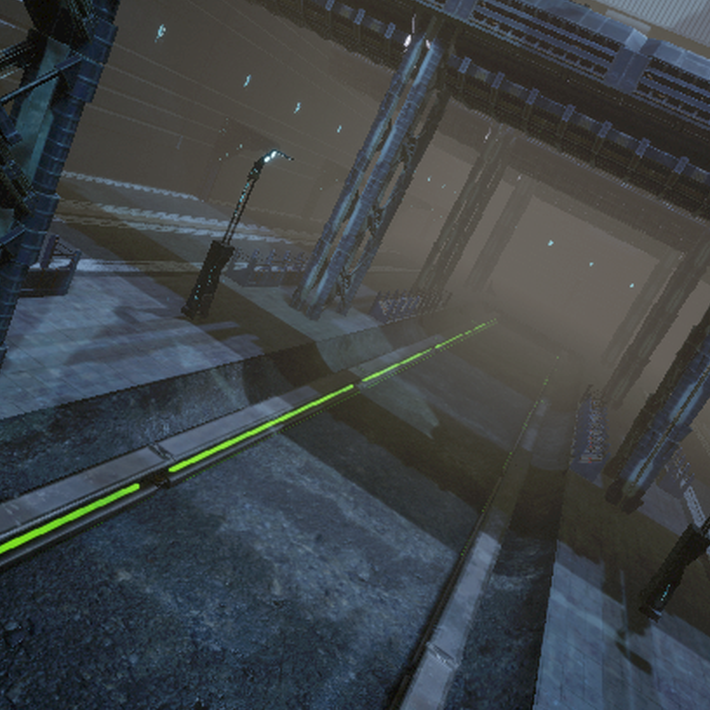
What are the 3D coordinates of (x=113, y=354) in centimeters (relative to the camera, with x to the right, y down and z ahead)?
(-550, -10, 1395)

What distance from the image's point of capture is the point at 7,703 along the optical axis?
780 cm

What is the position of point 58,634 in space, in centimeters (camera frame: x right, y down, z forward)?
(-408, 388, 880)

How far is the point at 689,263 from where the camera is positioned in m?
28.9

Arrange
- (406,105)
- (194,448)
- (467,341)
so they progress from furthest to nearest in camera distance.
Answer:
1. (467,341)
2. (406,105)
3. (194,448)

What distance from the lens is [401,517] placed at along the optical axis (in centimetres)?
1480

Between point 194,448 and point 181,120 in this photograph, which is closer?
point 194,448

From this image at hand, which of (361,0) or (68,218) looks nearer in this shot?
(361,0)

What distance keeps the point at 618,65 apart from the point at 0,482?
18.8 meters

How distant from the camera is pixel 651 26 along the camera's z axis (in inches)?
1425

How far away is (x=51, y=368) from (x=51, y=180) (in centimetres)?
417

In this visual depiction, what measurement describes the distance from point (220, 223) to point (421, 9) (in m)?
15.6

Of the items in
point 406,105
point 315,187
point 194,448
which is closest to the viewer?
point 194,448

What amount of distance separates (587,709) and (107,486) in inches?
367

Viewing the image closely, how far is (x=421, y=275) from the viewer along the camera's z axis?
1403 inches

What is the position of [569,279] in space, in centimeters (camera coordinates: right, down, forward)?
(2946, -1047, 7214)

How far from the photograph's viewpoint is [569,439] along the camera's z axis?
23776mm

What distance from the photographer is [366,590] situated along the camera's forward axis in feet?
39.2

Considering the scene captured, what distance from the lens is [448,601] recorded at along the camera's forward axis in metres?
11.5

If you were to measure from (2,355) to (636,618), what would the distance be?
14.6 metres

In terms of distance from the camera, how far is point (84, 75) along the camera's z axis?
928 centimetres

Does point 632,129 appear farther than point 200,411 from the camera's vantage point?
Yes

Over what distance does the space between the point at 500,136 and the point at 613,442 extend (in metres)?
20.9
